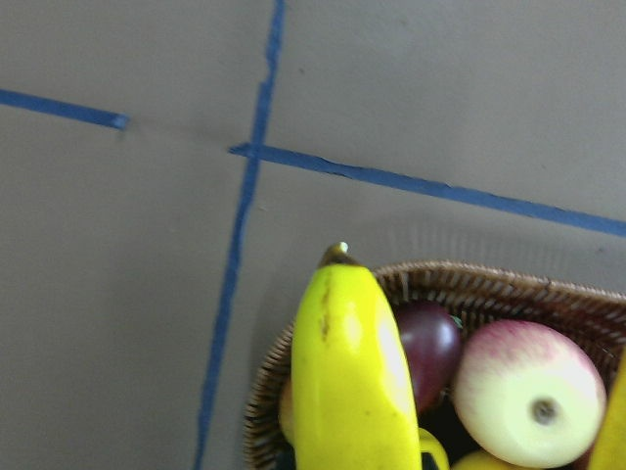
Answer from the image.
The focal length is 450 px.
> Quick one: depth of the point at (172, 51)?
approximately 0.305 m
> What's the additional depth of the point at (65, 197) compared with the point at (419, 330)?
approximately 0.057 m
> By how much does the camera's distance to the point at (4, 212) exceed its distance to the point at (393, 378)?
approximately 0.183 m
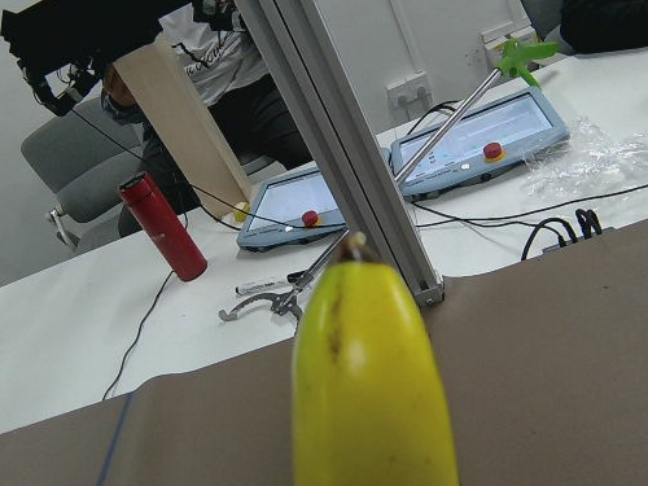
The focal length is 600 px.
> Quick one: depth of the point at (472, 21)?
approximately 2.372 m
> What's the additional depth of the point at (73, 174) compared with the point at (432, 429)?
approximately 2.315 m
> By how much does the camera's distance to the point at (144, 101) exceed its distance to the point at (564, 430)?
approximately 0.695 m
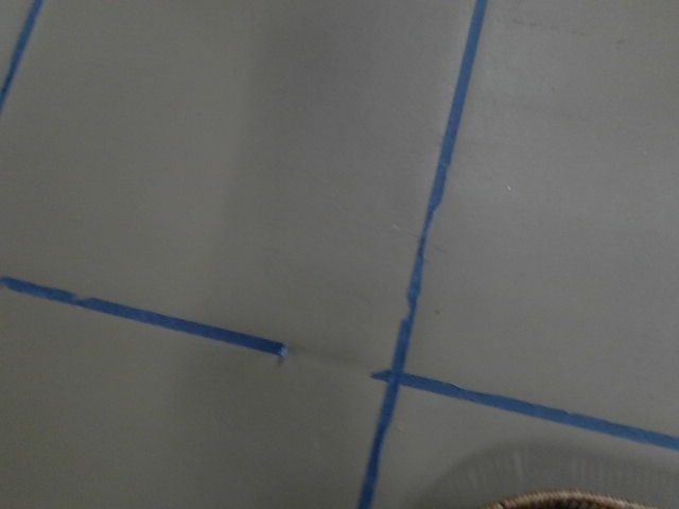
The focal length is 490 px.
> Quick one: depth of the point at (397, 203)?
approximately 0.407 m
